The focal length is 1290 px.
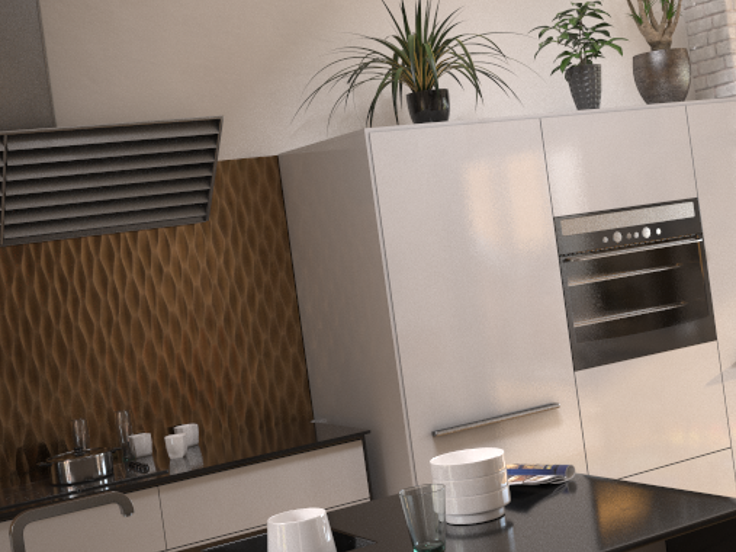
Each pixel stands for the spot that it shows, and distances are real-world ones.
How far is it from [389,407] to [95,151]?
1379mm

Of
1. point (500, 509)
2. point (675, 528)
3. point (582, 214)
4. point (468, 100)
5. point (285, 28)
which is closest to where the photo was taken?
point (675, 528)

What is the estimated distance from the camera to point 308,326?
5190 mm

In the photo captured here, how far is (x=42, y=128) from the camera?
14.6 ft

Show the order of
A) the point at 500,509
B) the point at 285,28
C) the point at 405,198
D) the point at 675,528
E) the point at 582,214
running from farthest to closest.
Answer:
the point at 285,28 > the point at 582,214 > the point at 405,198 > the point at 500,509 > the point at 675,528

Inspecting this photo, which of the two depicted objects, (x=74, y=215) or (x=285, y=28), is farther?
(x=285, y=28)

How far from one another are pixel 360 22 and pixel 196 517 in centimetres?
221

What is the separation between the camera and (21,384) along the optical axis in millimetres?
4761

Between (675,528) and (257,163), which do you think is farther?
(257,163)

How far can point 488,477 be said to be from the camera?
3.01 metres

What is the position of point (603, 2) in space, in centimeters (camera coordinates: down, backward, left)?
(-130, -602, -112)

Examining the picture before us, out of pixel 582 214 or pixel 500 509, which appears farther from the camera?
pixel 582 214

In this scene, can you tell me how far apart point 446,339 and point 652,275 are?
993 millimetres

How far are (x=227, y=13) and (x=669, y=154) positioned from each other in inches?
73.7

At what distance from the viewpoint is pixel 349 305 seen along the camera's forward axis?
484 cm

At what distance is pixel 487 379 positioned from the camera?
15.5 ft

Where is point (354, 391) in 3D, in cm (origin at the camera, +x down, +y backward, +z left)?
(43, -489, 5)

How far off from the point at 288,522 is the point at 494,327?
1764 mm

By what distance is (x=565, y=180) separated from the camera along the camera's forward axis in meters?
4.92

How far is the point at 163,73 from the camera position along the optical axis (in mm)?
5035

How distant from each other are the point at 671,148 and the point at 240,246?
1.79 m

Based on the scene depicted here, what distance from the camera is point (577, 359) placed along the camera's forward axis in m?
4.91

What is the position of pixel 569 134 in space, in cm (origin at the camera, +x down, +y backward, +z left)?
(-55, -494, -78)
